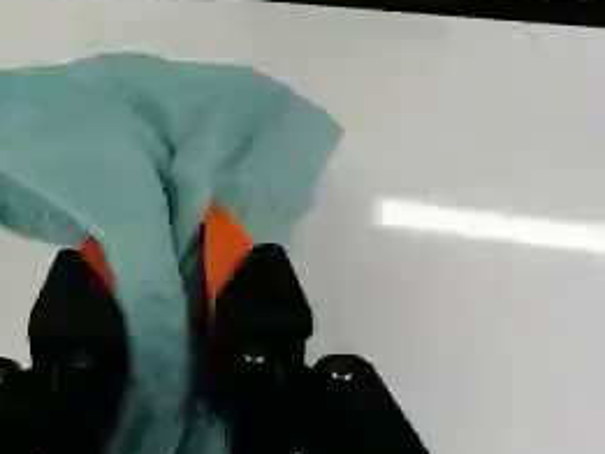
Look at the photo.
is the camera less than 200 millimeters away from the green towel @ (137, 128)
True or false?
True

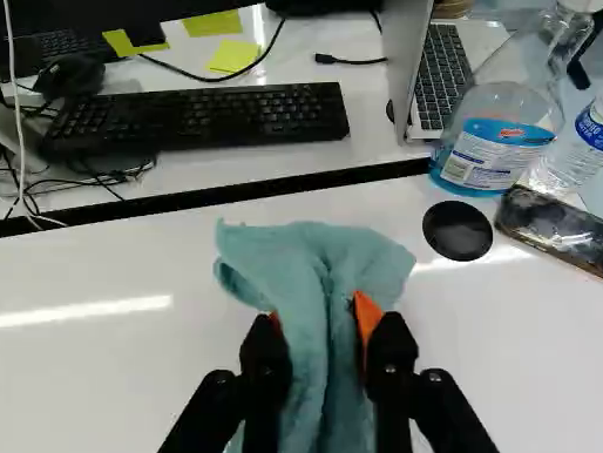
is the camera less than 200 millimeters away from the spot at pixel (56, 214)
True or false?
False

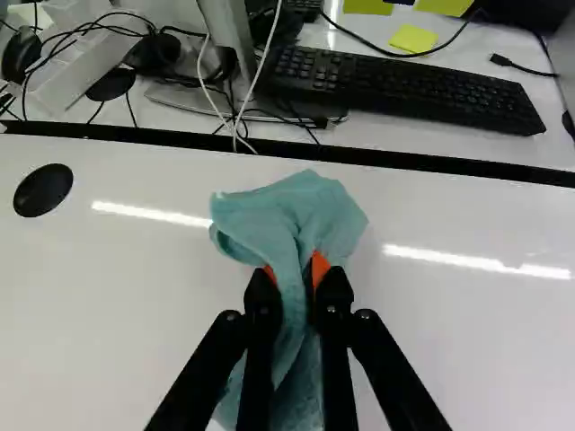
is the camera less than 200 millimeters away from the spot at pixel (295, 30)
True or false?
False

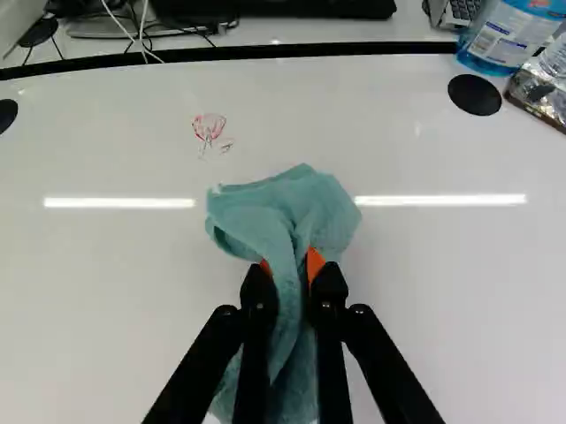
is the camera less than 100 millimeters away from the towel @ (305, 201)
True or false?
False

